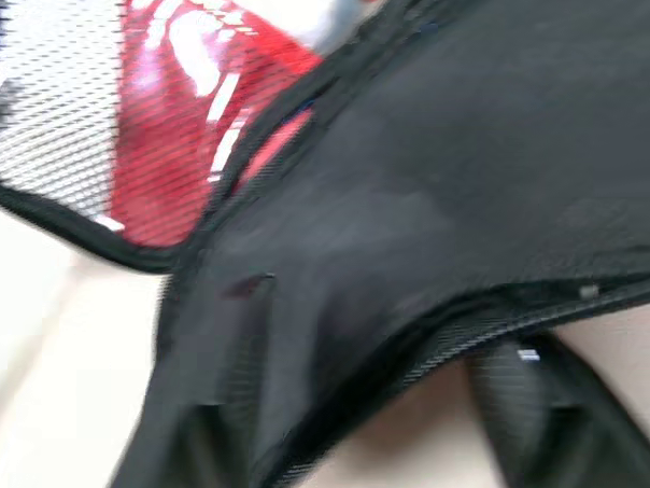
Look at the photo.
Question: Report the depth value at the surface at x=570, y=30.
Answer: 4.9 inches from the camera.

Question: Report the point-to-point distance between the surface at x=125, y=475 and the surface at x=556, y=448.
Answer: It's about 2.5 inches.

Question: The surface at x=581, y=473 or the surface at x=450, y=50, farther from camera?
Answer: The farther one is the surface at x=450, y=50.

Question: Verify: the surface at x=494, y=33 has smaller depth from the camera than the surface at x=556, y=448. Write 1 for yes and 0 for no.
Answer: 0

Question: Give me the range from the camera to the surface at x=425, y=7.
Answer: Roughly 5.4 inches.

Question: Could you estimate how far the surface at x=125, y=475 is from the camera?
Answer: It's about 2.2 inches away.

